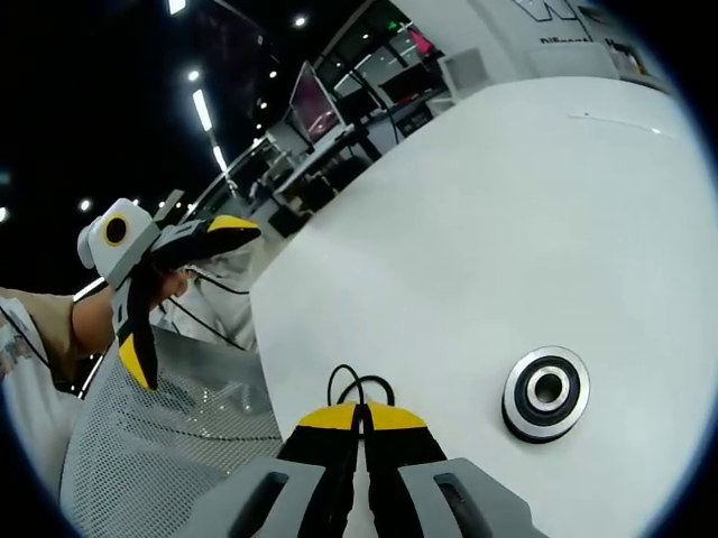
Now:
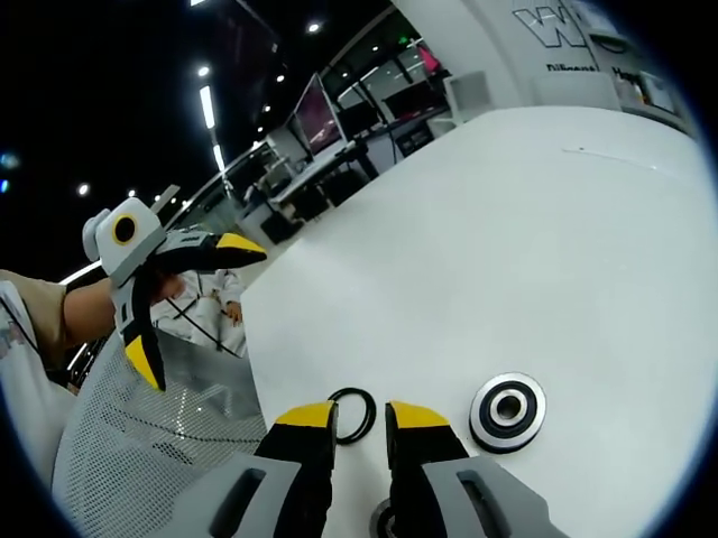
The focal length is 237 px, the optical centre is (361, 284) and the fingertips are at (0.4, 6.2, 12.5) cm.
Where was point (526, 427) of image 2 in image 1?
[569, 411]
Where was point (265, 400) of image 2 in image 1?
[274, 394]
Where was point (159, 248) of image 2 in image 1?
[154, 244]
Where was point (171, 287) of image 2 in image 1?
[172, 285]
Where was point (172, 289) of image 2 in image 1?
[173, 287]
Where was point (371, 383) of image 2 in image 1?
[389, 369]
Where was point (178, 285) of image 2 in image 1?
[180, 282]
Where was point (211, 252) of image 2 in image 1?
[203, 238]
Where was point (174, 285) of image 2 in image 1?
[175, 282]
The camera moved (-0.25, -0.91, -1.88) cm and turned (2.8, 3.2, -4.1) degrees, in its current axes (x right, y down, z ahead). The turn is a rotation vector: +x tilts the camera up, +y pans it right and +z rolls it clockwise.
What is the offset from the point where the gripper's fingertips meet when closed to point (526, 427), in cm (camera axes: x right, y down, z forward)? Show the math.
Match in image 1: (569, 411)
Lens distortion: too large to triangulate
Depth: about 7.8 cm
Right of the camera: about 8.0 cm
Down from the camera: about 7.0 cm
Offset = (right, down, depth) - fingertips = (8.0, 7.0, 7.8) - (0.4, 6.2, 12.5) = (7.6, 0.8, -4.7) cm
If I closed now, would that point be between the fingertips? no
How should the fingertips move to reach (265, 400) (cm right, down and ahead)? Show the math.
Match in image 1: (274, 394)
Lens distortion: too large to triangulate
Depth: about 21.2 cm
Right of the camera: about -10.1 cm
Down from the camera: about 12.1 cm
Offset = (right, down, depth) - fingertips = (-10.1, 12.1, 21.2) - (0.4, 6.2, 12.5) = (-10.5, 5.9, 8.7) cm
If I closed now, would that point be between the fingertips? no
